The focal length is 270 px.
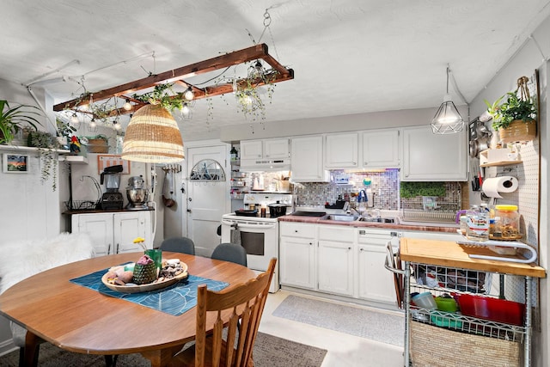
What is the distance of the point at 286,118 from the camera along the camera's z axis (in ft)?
12.4

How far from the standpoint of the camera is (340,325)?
263 cm

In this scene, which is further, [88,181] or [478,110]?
[88,181]

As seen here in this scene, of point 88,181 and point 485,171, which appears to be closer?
point 485,171

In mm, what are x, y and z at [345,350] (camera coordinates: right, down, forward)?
(598, 1406, 2246)

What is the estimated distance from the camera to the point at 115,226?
11.5ft

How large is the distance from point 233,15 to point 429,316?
2.22 meters

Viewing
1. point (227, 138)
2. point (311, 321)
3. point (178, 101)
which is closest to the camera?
point (178, 101)

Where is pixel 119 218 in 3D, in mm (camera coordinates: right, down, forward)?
(-2068, 467, 3531)

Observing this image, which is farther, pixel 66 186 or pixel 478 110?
pixel 66 186

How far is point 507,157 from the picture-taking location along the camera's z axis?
179 cm

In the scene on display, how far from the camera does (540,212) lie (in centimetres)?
152

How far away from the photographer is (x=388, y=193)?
356cm

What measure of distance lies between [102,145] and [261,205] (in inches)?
93.8

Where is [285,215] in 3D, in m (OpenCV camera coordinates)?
(0.15, 0.45, 3.79)

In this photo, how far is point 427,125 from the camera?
3162 millimetres

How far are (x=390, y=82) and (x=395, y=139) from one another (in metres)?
0.99

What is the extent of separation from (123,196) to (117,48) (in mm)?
2486

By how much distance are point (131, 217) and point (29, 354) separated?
2.22 m

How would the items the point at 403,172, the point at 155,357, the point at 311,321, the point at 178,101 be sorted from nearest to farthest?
1. the point at 155,357
2. the point at 178,101
3. the point at 311,321
4. the point at 403,172

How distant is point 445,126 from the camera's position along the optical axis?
117 inches

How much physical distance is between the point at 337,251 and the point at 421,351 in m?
1.51

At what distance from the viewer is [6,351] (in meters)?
2.18
